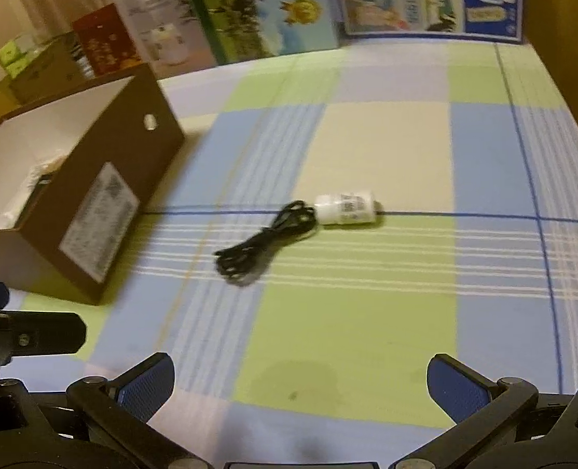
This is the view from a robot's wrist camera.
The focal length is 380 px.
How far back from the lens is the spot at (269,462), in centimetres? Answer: Estimated at 21.9 cm.
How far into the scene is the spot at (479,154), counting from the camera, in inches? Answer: The depth is 13.6 in.
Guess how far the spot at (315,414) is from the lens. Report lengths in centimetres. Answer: Maybe 23.5 cm.
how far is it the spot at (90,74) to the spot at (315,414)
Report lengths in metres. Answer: Best guess: 1.644 m.
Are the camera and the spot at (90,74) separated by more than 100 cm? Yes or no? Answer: Yes.
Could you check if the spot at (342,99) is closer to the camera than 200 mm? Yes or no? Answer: No.
